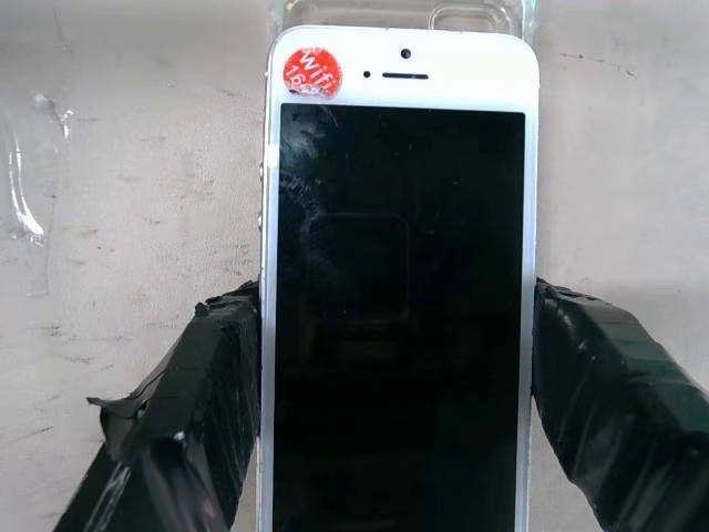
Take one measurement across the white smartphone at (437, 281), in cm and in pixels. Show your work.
Actual size: about 5.6 cm
Edge pixels: (262, 278), (534, 284)
Apparent size = sqrt((534 - 262)^2 + (284 - 278)^2) = 272 px
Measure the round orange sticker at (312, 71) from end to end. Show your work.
Actual size: about 1.2 cm
Edge pixels: (284, 67), (341, 75)
Apparent size = sqrt((341 - 284)^2 + (75 - 67)^2) = 58 px
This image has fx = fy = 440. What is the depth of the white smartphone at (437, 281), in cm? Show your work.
Distance from the camera = focal length * actual size / apparent size = 440 * 5.6 / 272 = 9.1 cm
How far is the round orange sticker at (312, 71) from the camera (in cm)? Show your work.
Distance from the camera = focal length * actual size / apparent size = 440 * 1.2 / 58 = 9.1 cm
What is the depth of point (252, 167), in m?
0.10
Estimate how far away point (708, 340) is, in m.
0.11
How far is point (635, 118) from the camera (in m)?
0.11
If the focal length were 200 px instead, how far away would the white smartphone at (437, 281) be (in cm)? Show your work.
Distance from the camera = focal length * actual size / apparent size = 200 * 5.6 / 272 = 4.1 cm
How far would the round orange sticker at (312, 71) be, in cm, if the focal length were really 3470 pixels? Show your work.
Distance from the camera = focal length * actual size / apparent size = 3470 * 1.2 / 58 = 71.8 cm
